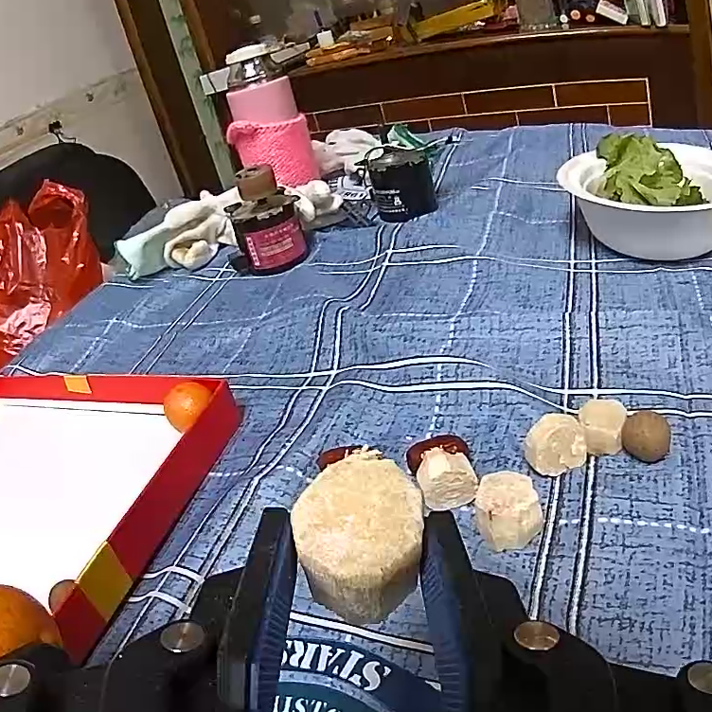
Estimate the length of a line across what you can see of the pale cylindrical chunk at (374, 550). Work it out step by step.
True span ≈ 2.9 cm
Edge pixels: (309, 485), (412, 588)
Span in pixels = √((412 - 309)² + (588 - 485)²) = 146 px
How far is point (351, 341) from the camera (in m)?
0.358
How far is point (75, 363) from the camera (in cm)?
44.9
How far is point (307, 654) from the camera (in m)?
0.203
